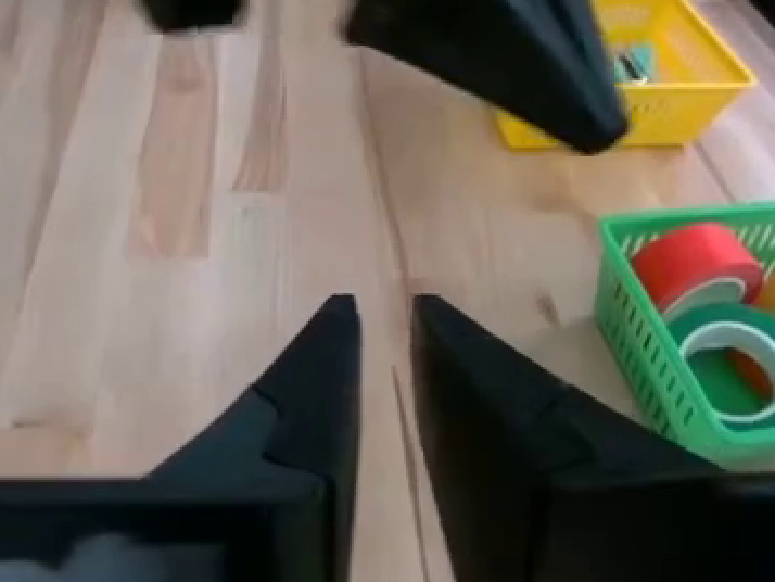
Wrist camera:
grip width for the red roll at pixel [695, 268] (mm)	46
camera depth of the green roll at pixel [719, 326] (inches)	11.9
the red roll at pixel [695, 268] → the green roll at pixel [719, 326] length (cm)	2.7
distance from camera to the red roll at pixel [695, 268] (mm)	304
